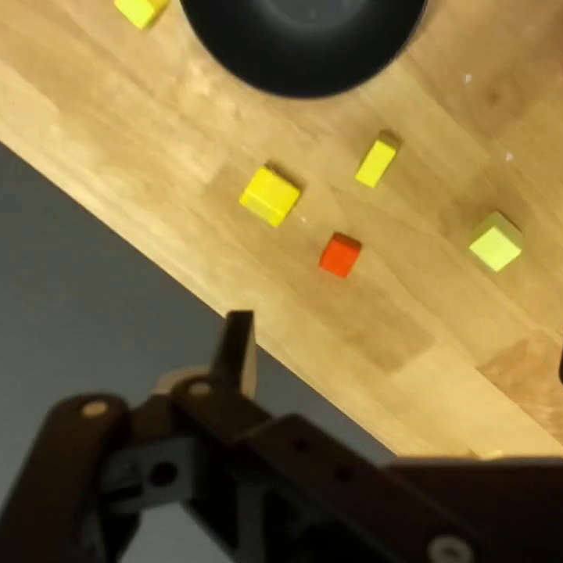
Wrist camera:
> The small yellow block at (495,247) stays where it is. Does the black bowl at (304,48) need to be moved left or right to reach it?
right
> Going by the photo, to move the small yellow block at (495,247) to where the red-orange block at (342,251) is, would you go right or left?
left
> Would the small yellow block at (495,247) turn out too wide for fingers spreading to 2cm?
Yes
> The small yellow block at (495,247) doesn't move. Which direction in the frame, up or down, does the black bowl at (304,48) have to travel to reach it?
down
> As seen in the frame, should the black bowl at (304,48) be carried up or down to reach the red-orange block at (342,251)?
down
